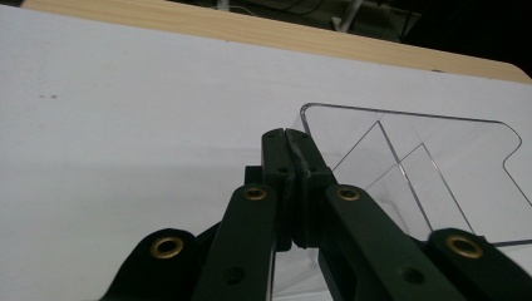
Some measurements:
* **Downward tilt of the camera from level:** 52°
